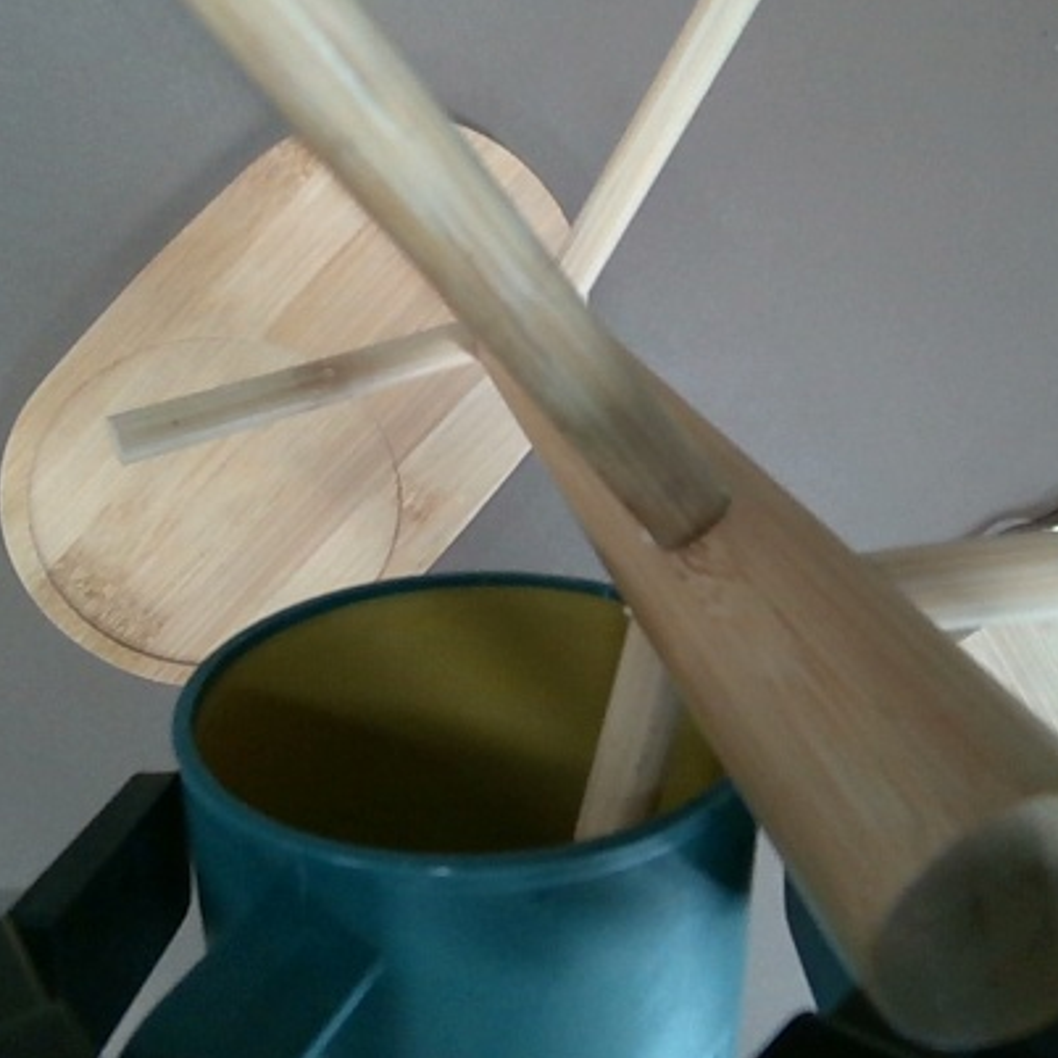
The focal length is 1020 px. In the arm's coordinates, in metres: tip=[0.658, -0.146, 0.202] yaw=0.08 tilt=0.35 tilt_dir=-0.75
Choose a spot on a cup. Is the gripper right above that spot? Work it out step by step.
Cup: at (388, 743)
Spot straight below the gripper: (466, 763)
Offset right in the picture ≈ -0.014 m
Offset up in the picture ≈ 0.005 m
Picture right, in the arm's axes = (cos(yaw), sin(yaw)) = (cos(0.08), sin(0.08)) = (0.997, 0.080)
Picture up, in the arm's axes = (-sin(yaw), cos(yaw)) = (-0.080, 0.997)
Move = offset right · picture right + offset up · picture up = -0.014 · (0.997, 0.080) + 0.005 · (-0.080, 0.997) = (-0.014, 0.004) m
New position = tip + move = (0.658, -0.146) + (-0.014, 0.004) = (0.644, -0.142) m
Distance to move = √((-0.014)² + 0.004²) = 0.015 m
Lined up (within 0.02 m)? 0.015 < 0.02, so yes
